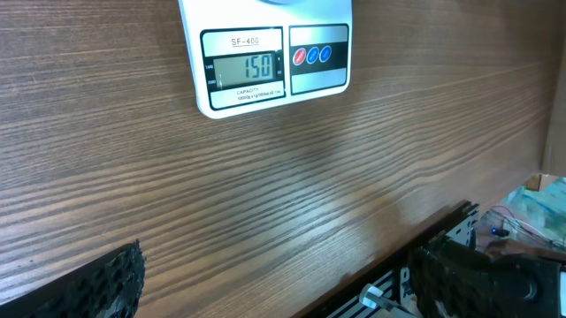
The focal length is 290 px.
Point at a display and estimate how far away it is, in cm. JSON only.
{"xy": [240, 70], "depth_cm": 21.2}
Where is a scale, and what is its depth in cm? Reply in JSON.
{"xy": [270, 47], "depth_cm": 21.9}
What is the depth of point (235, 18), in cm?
19.7
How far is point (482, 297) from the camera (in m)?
0.067
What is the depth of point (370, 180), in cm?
35.4
